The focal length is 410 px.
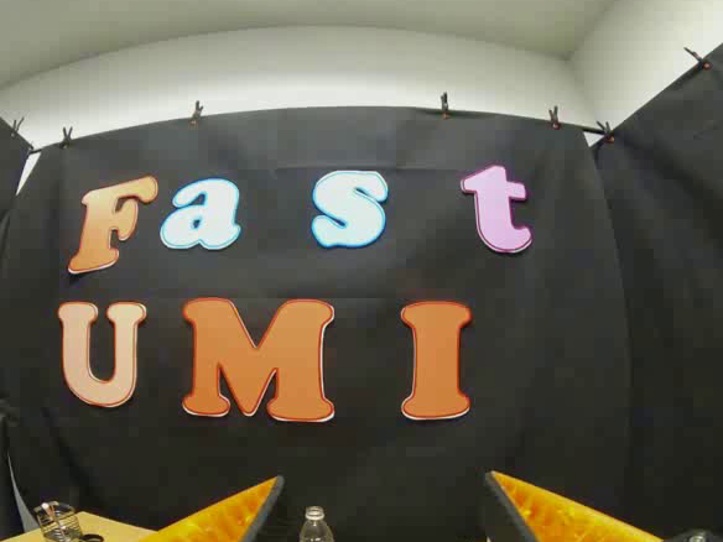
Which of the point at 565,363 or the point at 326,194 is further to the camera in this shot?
the point at 326,194

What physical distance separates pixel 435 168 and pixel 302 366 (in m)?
0.683

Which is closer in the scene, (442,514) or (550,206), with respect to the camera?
(442,514)

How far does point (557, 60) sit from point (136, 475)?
115.77 inches

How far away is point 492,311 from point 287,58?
1593mm

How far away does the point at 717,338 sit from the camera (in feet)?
2.009

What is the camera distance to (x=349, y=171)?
3.389ft

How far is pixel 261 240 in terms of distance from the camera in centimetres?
93.4

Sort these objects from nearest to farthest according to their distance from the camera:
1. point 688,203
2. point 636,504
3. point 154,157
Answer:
1. point 636,504
2. point 688,203
3. point 154,157

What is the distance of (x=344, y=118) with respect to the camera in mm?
1119

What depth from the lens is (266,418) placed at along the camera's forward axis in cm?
78.2

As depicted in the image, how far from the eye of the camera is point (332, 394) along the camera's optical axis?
0.805m

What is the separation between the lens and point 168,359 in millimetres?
817

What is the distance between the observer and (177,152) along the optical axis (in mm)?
1008

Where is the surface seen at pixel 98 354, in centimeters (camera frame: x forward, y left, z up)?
(80.9, 65.7, -21.5)

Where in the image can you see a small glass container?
[56, 522]

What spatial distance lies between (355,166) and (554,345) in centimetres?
72.9

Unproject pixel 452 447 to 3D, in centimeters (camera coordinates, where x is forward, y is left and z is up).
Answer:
(77.0, -19.7, -43.2)
